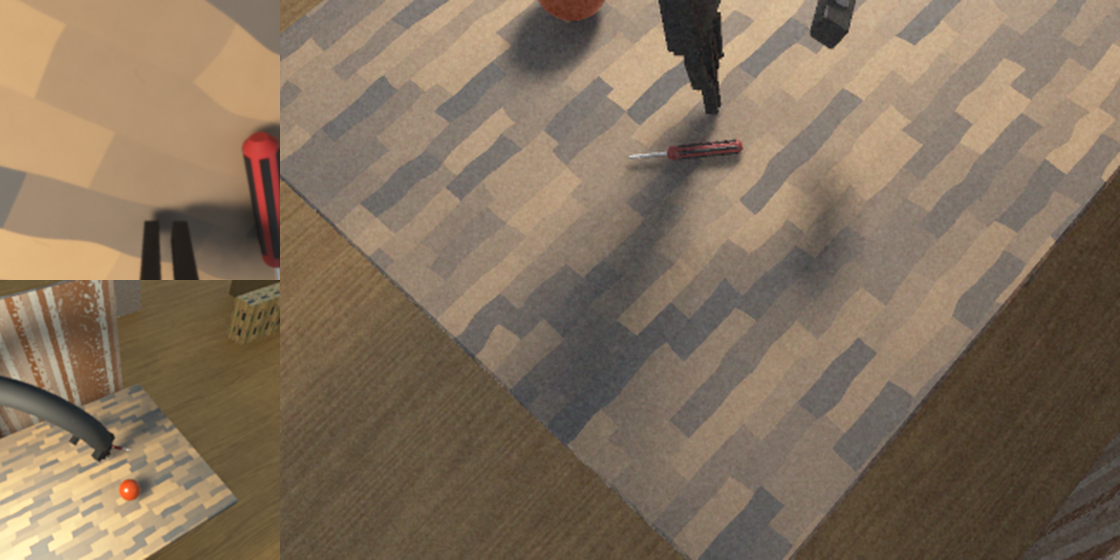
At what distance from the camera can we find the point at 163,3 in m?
0.103

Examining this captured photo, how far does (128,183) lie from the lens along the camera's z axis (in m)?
0.126

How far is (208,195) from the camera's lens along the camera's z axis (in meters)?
0.139

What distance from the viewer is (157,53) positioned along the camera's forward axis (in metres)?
0.109

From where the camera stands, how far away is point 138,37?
0.105m

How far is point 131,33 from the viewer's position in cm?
10.4

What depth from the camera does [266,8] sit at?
0.370 feet

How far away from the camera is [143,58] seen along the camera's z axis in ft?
0.355

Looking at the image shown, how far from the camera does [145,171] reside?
12.6 centimetres
